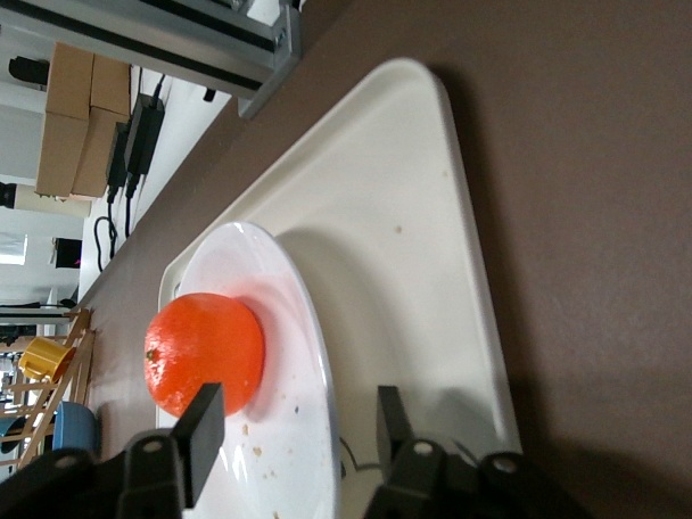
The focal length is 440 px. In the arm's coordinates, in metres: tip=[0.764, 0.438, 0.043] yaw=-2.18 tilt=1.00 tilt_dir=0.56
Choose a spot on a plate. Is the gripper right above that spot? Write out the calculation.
Plate: at (278, 462)
Going straight down, the gripper lands at: (328, 405)
Gap right in the image ~ -0.069 m
Gap up in the image ~ -0.037 m
Image right, in the arm's axes = (cos(yaw), sin(yaw)) = (cos(-2.18), sin(-2.18)) = (-0.572, -0.820)
Image up, in the arm's axes = (-sin(yaw), cos(yaw)) = (0.820, -0.572)
Move = gap right * image right + gap up * image up = -0.069 * (-0.572, -0.820) + (-0.037) * (0.820, -0.572) = (0.009, 0.078) m
Target = tip + move = (0.764, 0.438) + (0.009, 0.078) = (0.773, 0.516) m
Length of the move = sqrt(0.009**2 + 0.078**2) = 0.079 m
Lined up (within 0.02 m)? 0.079 >= 0.02, so no
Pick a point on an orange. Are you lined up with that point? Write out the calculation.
Orange: at (205, 339)
Going straight down, the gripper lands at: (328, 405)
Gap right in the image ~ -0.082 m
Gap up in the image ~ 0.026 m
Image right, in the arm's axes = (cos(yaw), sin(yaw)) = (cos(-2.18), sin(-2.18)) = (-0.572, -0.820)
Image up, in the arm's axes = (-sin(yaw), cos(yaw)) = (0.820, -0.572)
Move = gap right * image right + gap up * image up = -0.082 * (-0.572, -0.820) + 0.026 * (0.820, -0.572) = (0.068, 0.052) m
Target = tip + move = (0.764, 0.438) + (0.068, 0.052) = (0.832, 0.490) m
Length of the move = sqrt(0.068**2 + 0.052**2) = 0.086 m
Lined up (within 0.02 m)? 0.086 >= 0.02, so no
